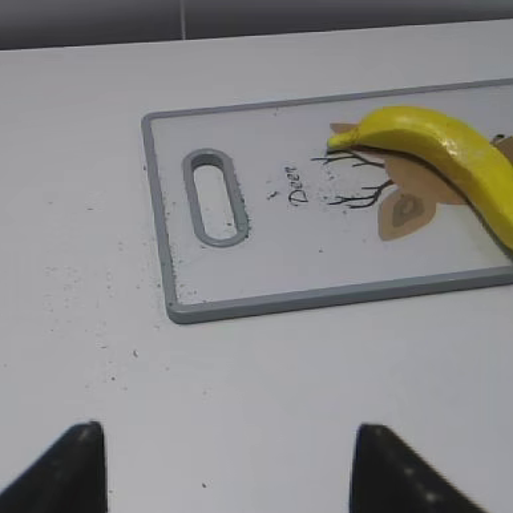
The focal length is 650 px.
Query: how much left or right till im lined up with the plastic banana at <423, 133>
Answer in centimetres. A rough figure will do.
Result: right: 15 centimetres
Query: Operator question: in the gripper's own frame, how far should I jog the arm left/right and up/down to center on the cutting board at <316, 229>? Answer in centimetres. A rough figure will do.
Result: right: 7 centimetres, down: 5 centimetres
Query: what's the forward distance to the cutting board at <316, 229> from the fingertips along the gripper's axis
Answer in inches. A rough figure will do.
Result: about 14 inches
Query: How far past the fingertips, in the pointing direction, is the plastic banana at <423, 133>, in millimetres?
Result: about 410 millimetres
